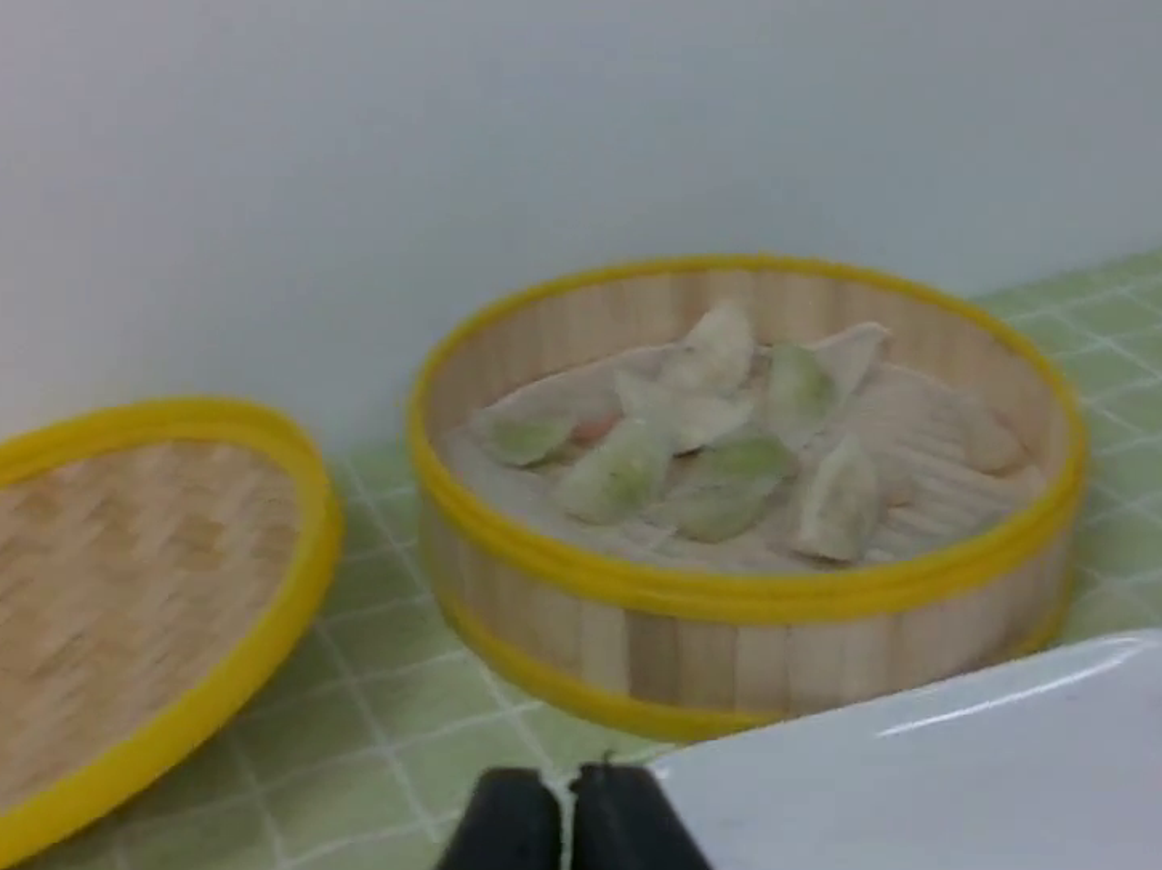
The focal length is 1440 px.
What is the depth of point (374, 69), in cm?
59.1
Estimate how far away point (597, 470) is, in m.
0.567
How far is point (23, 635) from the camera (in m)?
0.540
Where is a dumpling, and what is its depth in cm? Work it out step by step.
Position in the image: (609, 486)
Edges: (590, 449), (646, 505)
Span in pixels = sqrt((646 - 590)^2 + (505 - 449)^2) = 79 px
Real span: about 3.1 cm
Distance from the camera = focal length * real span / span in pixels = 1440 * 3.1 / 79 = 56.5 cm
